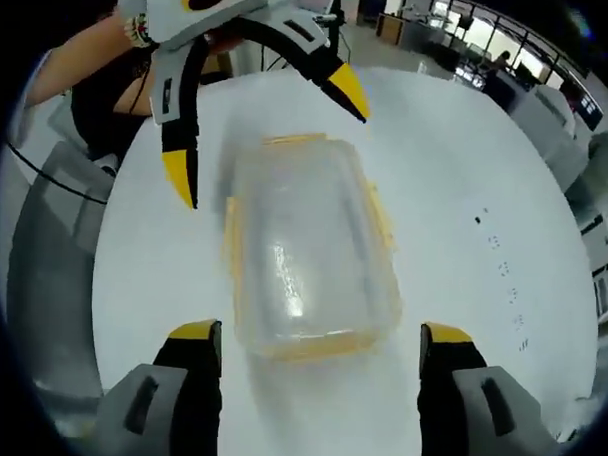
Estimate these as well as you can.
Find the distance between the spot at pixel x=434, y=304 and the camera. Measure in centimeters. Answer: 18.2 centimeters.
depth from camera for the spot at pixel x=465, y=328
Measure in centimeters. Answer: 16.5 centimeters.
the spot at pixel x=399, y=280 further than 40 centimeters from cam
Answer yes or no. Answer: No.
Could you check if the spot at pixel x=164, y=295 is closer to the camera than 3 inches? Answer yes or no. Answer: No.
